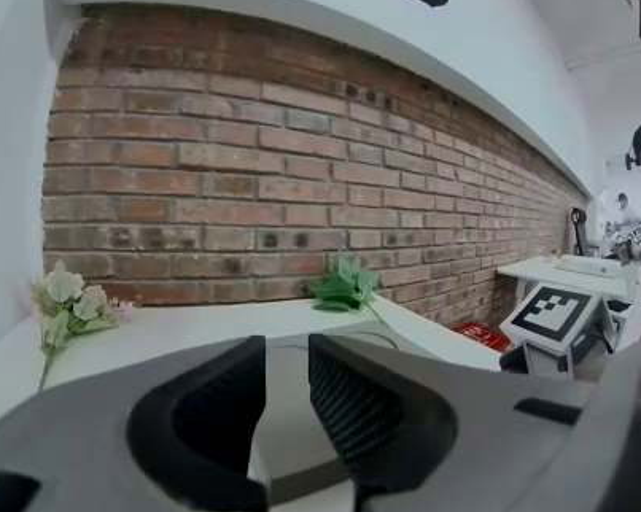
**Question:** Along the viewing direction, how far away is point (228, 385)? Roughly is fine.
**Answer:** About 7 cm.

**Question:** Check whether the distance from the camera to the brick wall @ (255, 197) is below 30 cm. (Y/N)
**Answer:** N.

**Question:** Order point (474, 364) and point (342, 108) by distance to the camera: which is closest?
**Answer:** Point (474, 364).

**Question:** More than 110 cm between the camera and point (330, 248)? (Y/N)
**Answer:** N.

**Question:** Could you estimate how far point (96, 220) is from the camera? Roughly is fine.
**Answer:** About 35 cm.

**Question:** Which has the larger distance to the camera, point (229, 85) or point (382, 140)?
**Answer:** Point (382, 140).

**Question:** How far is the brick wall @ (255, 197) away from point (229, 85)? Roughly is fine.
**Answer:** About 27 cm.

